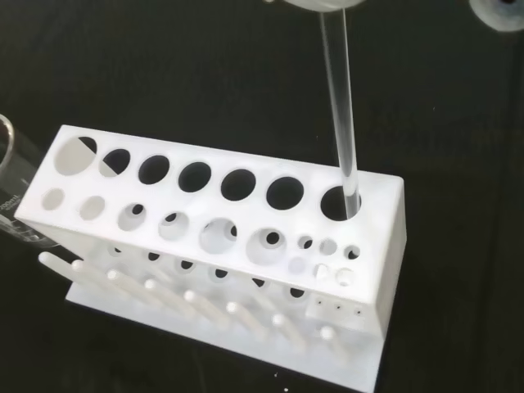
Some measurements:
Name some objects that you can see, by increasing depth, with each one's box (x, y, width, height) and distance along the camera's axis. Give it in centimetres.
- white test tube rack: [16, 126, 390, 266], 27.8 cm
- glass beaker: [0, 115, 57, 133], 34.5 cm

